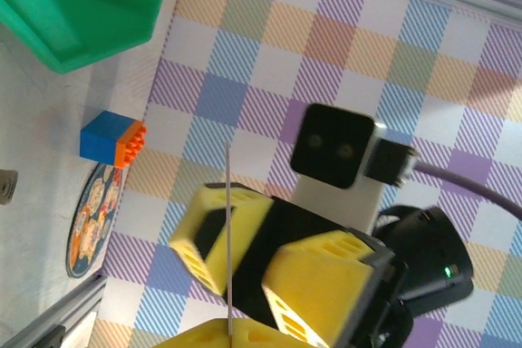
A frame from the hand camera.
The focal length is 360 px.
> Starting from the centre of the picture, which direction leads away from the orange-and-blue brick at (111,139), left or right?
right
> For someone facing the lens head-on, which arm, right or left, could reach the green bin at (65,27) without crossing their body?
right
